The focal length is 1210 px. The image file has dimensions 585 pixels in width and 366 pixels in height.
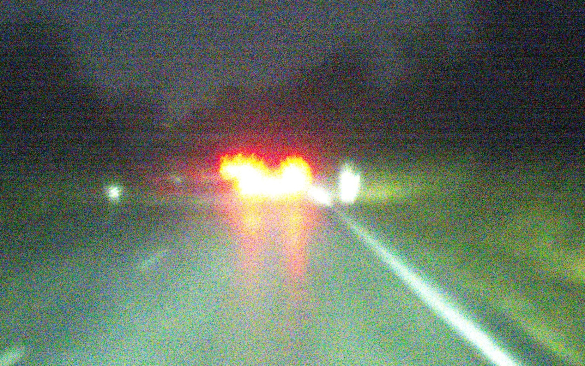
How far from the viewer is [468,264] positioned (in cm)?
1730

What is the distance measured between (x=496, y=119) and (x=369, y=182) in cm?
791

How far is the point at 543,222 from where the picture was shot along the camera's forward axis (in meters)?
25.7

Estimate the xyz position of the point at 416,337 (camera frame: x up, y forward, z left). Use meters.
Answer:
(-1.33, 10.51, -1.08)

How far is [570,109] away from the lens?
32127 millimetres

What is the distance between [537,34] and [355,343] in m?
27.8

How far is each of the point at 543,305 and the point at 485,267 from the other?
4.52 metres

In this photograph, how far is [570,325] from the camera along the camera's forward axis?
11.1m

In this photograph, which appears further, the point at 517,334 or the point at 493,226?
the point at 493,226

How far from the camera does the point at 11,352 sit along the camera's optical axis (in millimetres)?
9573

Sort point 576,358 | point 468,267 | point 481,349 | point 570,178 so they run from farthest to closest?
point 570,178, point 468,267, point 481,349, point 576,358

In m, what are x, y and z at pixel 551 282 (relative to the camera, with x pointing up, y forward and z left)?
(-1.24, 15.27, -3.27)

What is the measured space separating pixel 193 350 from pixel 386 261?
342 inches

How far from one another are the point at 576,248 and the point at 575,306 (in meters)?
5.94

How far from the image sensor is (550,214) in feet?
84.8

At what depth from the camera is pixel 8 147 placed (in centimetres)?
4213

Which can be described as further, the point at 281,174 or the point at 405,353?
the point at 281,174

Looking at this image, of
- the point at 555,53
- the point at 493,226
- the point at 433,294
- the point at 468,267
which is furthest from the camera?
the point at 555,53

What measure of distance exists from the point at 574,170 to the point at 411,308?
19.9 m

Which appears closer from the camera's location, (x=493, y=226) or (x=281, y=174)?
(x=493, y=226)

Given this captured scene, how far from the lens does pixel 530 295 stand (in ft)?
44.3

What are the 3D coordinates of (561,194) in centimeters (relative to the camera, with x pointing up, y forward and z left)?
(-26, 2805, -624)

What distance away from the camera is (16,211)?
3953 centimetres
